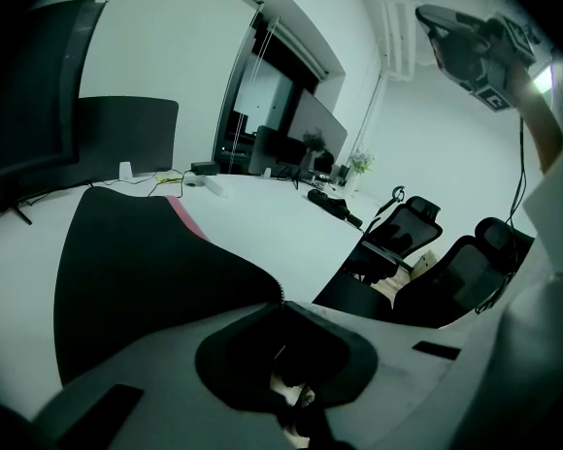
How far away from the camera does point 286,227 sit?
1.315 feet

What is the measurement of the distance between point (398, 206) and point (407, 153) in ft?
4.348

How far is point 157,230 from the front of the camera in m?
0.205

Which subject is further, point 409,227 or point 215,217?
point 409,227

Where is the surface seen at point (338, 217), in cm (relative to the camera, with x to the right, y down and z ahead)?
(24.8, -3.3, 61.9)

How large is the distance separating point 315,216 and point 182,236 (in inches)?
17.36

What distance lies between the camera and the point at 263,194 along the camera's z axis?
0.572 meters

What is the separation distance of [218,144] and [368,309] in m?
1.212

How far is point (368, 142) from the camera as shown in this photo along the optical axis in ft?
6.861

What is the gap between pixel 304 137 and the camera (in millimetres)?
723

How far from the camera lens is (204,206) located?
0.358 m

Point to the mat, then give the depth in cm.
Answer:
(144, 267), 14.8 cm

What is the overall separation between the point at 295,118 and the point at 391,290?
238.6 cm

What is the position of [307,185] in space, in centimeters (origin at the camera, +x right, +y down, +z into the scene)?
(18.3, -28.1, 102.3)

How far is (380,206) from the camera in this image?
1.892 metres

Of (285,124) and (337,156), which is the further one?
(337,156)

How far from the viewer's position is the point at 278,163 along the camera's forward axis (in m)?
0.710

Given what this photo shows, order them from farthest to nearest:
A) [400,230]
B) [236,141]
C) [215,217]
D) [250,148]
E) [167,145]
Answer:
[400,230] > [250,148] > [236,141] > [167,145] > [215,217]
